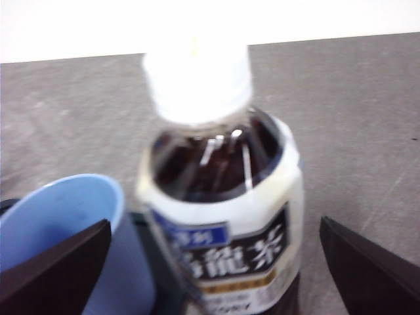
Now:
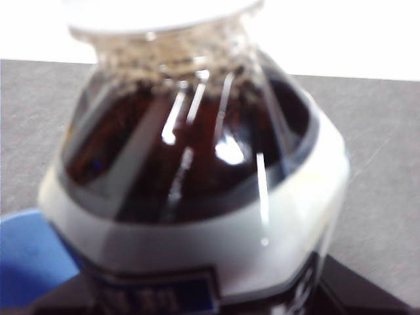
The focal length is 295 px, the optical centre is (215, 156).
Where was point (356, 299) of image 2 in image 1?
on the gripper
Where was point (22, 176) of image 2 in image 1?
[92, 153]
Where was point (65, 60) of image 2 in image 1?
[129, 48]
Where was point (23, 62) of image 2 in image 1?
[94, 54]
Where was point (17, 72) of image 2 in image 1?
[89, 63]
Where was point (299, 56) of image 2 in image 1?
[369, 11]
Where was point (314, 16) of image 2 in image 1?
out of view
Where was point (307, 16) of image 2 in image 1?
out of view
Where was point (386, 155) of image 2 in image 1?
out of view
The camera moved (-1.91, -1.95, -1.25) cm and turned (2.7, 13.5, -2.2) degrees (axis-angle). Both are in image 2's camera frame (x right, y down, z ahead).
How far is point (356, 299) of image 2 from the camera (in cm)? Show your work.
Same point in image 1: it moves with the camera, so can't triangulate
Estimated depth: about 6.8 cm
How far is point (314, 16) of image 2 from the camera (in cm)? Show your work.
Same point in image 1: out of view, so can't triangulate
Estimated depth: about 52.0 cm
